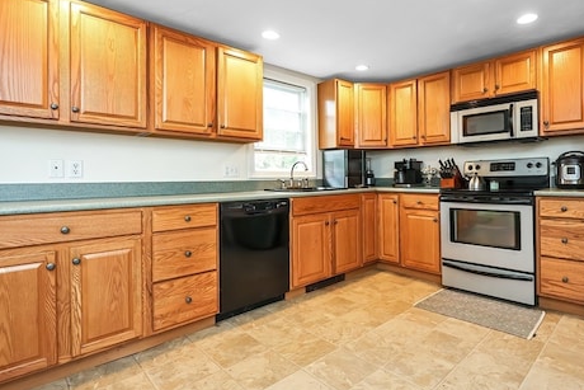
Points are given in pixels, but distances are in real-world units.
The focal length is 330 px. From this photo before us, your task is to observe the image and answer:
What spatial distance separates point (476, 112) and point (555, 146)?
77 centimetres

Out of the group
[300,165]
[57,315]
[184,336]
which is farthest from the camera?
[300,165]

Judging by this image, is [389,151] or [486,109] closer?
[486,109]

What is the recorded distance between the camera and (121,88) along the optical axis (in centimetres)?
233

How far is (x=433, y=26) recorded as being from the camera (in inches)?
95.3

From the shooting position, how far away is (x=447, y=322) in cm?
237

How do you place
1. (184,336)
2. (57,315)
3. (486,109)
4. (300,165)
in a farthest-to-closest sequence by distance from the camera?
(300,165)
(486,109)
(184,336)
(57,315)

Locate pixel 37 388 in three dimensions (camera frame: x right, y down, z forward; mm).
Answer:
(-1293, 993, 1977)

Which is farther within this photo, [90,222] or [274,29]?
[274,29]

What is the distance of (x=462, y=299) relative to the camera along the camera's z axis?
2764 mm

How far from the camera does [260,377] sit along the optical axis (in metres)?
1.88

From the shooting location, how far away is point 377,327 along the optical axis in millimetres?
2365

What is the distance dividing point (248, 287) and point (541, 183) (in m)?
2.80

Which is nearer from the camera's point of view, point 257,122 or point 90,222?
point 90,222

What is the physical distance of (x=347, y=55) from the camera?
123 inches

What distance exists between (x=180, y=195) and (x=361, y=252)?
186 cm

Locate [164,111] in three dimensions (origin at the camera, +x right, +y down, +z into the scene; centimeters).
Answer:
(-89, -61, 251)

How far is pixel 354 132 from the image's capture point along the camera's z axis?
3.84m

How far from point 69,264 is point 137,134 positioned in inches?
40.5

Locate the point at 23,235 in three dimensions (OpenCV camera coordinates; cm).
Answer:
(-130, 19, 185)

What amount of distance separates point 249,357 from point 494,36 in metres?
3.07

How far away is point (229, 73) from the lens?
2.81 m

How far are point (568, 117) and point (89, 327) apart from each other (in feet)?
12.1
